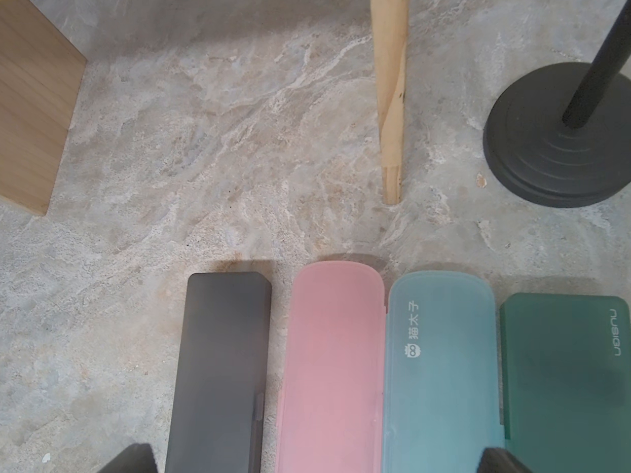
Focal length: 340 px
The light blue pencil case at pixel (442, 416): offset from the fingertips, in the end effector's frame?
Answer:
It's 85 mm to the right, 101 mm down and 103 mm forward in the gripper's frame.
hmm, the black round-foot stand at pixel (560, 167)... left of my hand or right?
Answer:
Should be right.
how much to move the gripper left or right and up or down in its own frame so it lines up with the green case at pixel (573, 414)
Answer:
Aligning the claw with the green case at pixel (573, 414) in the gripper's own frame takes 159 mm to the right and 83 mm down.
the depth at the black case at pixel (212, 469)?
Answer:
It's roughly 256 mm from the lens.
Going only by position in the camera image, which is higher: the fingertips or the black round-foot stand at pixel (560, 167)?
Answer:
In the camera image, the black round-foot stand at pixel (560, 167) appears higher than the fingertips.
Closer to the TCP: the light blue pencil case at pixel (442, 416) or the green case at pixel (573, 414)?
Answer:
Should be the light blue pencil case.
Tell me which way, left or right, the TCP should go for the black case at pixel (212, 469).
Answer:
From what I can see, left.
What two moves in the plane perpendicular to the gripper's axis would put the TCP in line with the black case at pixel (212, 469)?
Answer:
The sideways and vertical offset from the gripper's axis to the black case at pixel (212, 469) is 78 mm to the left and 153 mm down.
